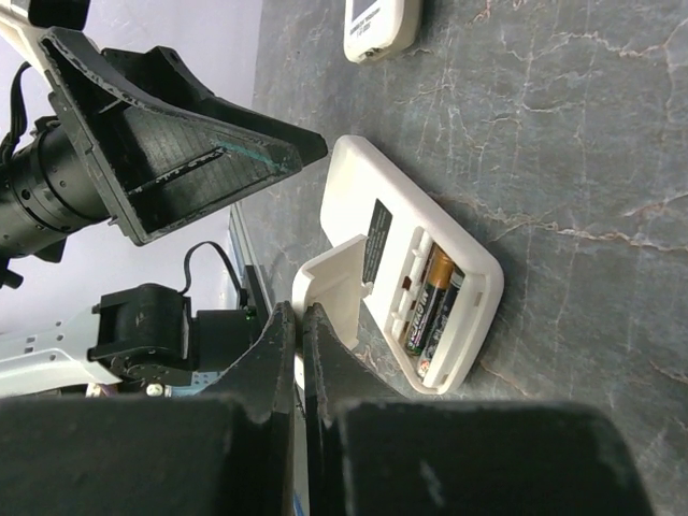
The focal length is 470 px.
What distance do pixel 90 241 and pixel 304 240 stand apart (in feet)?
1.60

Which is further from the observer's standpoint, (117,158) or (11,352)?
(11,352)

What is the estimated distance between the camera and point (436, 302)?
0.518 ft

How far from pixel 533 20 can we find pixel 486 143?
0.120 ft

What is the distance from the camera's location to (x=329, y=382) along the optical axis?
0.276 ft

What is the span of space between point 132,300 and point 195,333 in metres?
0.07

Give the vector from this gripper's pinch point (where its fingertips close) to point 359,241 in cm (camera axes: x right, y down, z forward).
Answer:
(1.9, -2.3, 0.2)

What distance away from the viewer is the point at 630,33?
4.33 inches

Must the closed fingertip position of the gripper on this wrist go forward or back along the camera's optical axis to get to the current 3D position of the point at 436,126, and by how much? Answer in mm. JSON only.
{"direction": "forward", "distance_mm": 34}

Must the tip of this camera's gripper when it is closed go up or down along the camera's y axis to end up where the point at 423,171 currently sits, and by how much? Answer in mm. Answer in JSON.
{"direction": "up", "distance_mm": 52}

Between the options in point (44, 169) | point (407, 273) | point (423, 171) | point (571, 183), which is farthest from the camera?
point (44, 169)

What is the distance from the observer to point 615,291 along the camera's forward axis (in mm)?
112

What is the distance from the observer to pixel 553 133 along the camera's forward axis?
0.13 metres

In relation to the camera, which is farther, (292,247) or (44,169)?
(292,247)

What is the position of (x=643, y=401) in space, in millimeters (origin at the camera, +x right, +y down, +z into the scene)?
(65, 31, 106)

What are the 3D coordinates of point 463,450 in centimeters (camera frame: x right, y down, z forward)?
(0.8, 1.3, 3.3)

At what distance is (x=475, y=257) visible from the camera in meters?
0.14

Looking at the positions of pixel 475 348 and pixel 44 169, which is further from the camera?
pixel 44 169

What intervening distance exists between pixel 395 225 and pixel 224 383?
107 millimetres

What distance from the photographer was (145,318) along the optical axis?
40.2 cm

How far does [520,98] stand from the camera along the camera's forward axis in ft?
0.46

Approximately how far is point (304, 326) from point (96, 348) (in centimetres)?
34.3

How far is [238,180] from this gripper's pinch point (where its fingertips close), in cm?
9.0

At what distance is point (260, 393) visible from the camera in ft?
0.25

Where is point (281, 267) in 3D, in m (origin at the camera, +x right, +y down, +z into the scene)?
(-0.058, 0.008, 0.419)

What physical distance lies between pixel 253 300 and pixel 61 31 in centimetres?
33.1

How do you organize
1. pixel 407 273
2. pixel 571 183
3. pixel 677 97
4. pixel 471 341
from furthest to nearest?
pixel 407 273 → pixel 471 341 → pixel 571 183 → pixel 677 97
